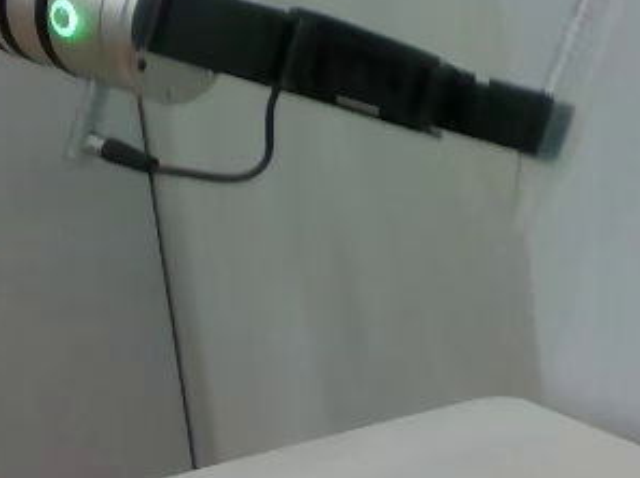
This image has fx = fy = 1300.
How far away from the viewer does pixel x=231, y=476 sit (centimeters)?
Approximately 82.0 centimeters
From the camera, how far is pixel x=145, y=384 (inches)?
Approximately 76.7 inches
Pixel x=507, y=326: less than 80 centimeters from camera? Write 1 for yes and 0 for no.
0
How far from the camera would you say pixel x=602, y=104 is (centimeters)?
Approximately 79.1 centimeters
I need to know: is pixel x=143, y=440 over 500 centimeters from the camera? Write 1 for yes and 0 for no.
0
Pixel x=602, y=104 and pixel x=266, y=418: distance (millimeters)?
Approximately 1032 millimeters
